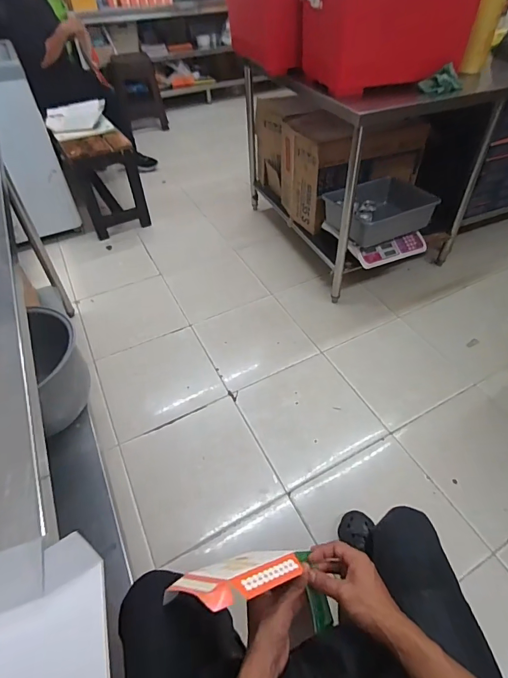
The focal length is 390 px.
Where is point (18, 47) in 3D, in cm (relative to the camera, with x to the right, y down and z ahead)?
(-125.9, -156.6, 204.8)

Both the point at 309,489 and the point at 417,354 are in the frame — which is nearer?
the point at 309,489

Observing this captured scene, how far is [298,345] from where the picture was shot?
157.9 cm

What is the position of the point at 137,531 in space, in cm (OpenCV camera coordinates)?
(-31.8, 52.9, 112.8)

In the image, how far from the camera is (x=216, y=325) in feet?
5.43

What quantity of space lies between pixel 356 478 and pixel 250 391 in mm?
460

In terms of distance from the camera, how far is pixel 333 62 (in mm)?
1197

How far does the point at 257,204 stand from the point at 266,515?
1735mm

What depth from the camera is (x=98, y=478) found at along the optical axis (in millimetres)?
1059

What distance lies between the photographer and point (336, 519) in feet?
3.83

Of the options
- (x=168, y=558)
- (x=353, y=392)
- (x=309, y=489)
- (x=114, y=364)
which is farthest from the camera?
(x=114, y=364)

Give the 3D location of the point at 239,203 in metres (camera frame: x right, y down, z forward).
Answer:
(-0.088, -0.859, 2.422)

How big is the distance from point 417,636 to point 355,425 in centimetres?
88.7

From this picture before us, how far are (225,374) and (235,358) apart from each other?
0.276 ft

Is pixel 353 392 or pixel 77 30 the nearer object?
pixel 353 392

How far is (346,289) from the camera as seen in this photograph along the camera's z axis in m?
1.69

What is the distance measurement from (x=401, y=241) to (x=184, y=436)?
116.2 centimetres

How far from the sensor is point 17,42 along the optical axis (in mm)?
2045

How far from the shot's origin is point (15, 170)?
5.935ft

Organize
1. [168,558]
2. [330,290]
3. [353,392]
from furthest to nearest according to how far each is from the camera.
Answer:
[330,290] → [353,392] → [168,558]

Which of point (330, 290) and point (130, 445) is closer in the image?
point (130, 445)

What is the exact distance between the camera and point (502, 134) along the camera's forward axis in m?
1.58

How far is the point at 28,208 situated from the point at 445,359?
2.03m
